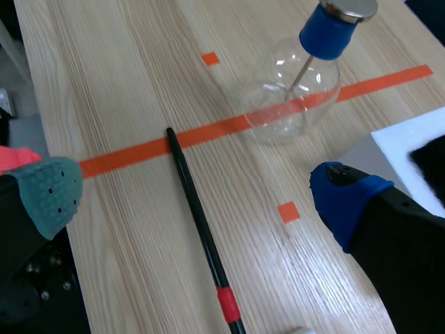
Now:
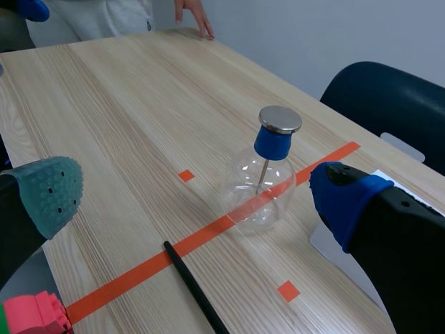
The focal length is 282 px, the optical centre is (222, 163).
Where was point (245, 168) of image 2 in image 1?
[280, 63]
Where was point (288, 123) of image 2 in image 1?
[357, 5]
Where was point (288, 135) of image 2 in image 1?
[351, 25]
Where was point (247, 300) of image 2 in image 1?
[241, 210]
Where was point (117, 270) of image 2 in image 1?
[111, 144]
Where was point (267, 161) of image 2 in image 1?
[310, 58]
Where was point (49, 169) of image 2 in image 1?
on the gripper
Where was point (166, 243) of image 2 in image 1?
[169, 129]
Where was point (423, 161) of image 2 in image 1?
out of view
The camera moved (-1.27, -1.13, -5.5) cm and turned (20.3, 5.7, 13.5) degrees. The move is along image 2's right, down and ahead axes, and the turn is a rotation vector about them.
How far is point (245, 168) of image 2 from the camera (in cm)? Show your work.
In image 1: (280, 63)
Lens distortion: small
Corrected for the turn = (280, 63) rotated by (-20.3, -5.7, -13.5) degrees = (237, 160)
Shift in x = 237 - 245 = -8 px, too small to triangulate
Estimated depth ≈ 33.8 cm
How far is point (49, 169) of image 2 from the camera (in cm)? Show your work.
In image 1: it moves with the camera, so can't triangulate
Estimated depth ≈ 9.3 cm
